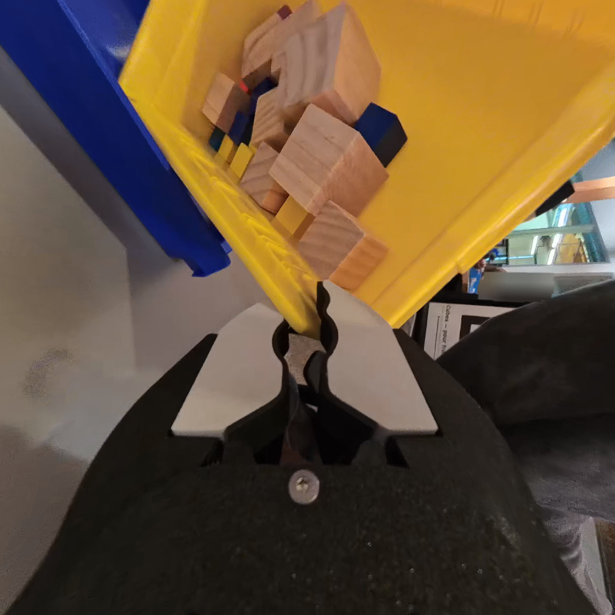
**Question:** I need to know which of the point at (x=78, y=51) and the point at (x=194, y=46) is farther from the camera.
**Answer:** The point at (x=194, y=46) is the more distant one.

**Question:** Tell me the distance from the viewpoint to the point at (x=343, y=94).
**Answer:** Looks like 16.7cm.

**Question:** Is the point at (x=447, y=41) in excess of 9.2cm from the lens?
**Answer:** Yes.

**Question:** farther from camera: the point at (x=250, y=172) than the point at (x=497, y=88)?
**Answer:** Yes.

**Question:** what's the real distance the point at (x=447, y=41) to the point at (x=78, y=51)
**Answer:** Looks like 22.1cm.

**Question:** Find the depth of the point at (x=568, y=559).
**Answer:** 16.3cm.

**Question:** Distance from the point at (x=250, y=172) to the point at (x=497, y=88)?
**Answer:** Approximately 16.7cm.

